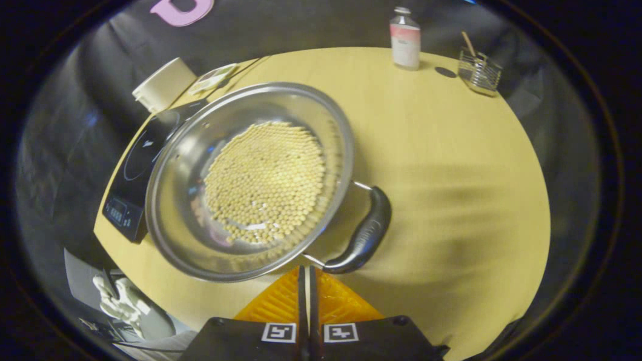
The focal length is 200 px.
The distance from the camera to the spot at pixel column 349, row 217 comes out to 0.208m.
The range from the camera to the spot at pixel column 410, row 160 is 0.231m.
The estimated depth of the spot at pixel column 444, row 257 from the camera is 0.164m.
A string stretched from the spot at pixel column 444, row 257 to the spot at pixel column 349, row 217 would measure 0.121m.
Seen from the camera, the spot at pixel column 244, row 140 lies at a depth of 0.265m.
